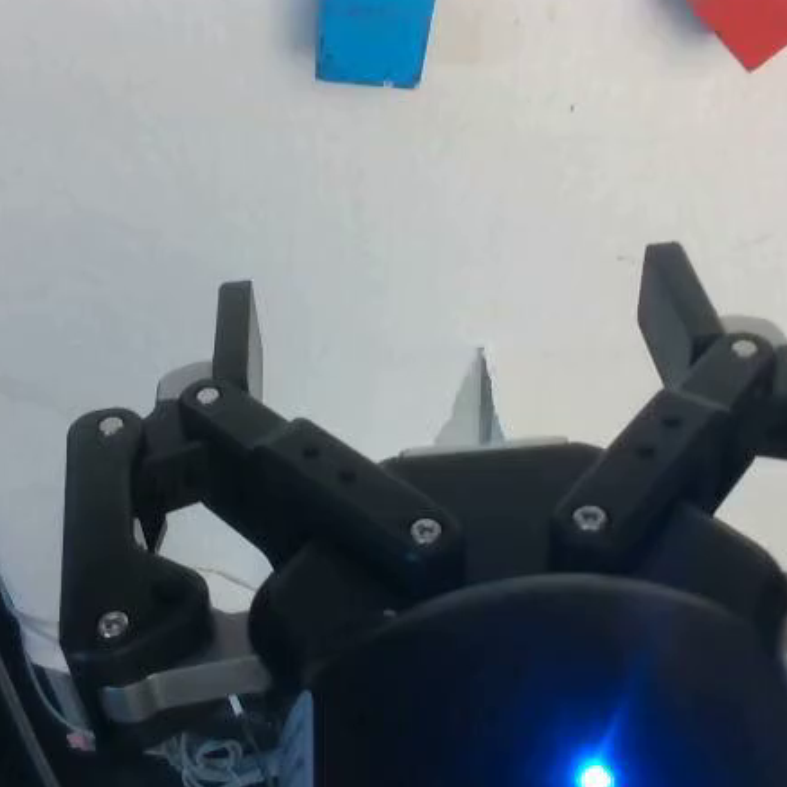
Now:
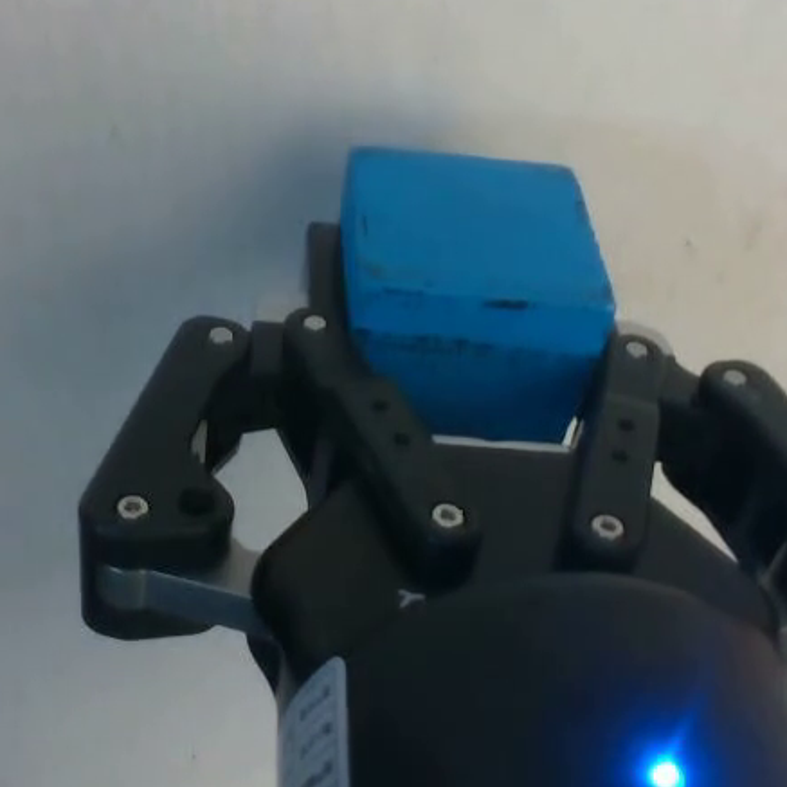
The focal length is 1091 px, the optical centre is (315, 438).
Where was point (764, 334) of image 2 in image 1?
[578, 76]
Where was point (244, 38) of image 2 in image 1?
out of view
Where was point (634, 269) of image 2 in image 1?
[489, 38]
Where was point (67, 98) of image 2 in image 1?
out of view
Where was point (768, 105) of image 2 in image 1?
out of view
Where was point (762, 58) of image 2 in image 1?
out of view
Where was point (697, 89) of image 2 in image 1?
out of view
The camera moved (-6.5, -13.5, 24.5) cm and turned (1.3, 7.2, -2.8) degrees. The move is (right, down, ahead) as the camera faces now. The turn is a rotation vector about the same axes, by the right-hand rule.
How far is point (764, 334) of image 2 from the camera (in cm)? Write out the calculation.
Match in image 1: (578, 76)
Lens distortion: small
Corrected for the turn = (578, 76) rotated by (-1.3, -7.2, 2.8) degrees = (451, 121)
Parallax in x = 451 - 764 = -313 px
Pixels from centre = 451 - 315 = 136 px
Depth = (focal length × move right - pixels from centre × move ahead) / parallax = (1091 × (-6.5) - 136 × 24.5) / (-313) = (-7091.5 - 3332) / (-313) = -10423.5 / (-313) = 33.3 cm
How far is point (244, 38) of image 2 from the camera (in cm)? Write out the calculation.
Match in image 1: out of view, so can't triangulate
Depth ≈ 26.3 cm
